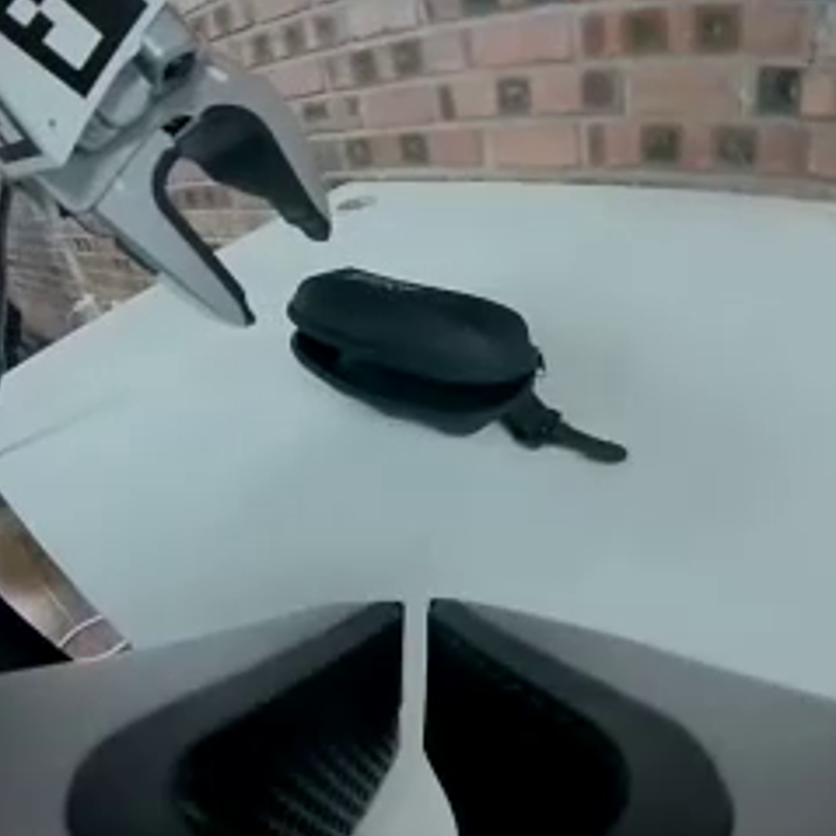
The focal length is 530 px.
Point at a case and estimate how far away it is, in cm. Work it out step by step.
Pixel: (418, 344)
Endpoints: (445, 431), (476, 294)
Apparent size = sqrt((476 - 445)^2 + (431 - 294)^2) = 140 px
True size ≈ 7.0 cm
Distance = focal length * true size / apparent size = 530 * 7.0 / 140 = 26.5 cm
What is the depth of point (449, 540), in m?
0.214
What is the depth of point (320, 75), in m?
0.700
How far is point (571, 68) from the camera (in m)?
0.522
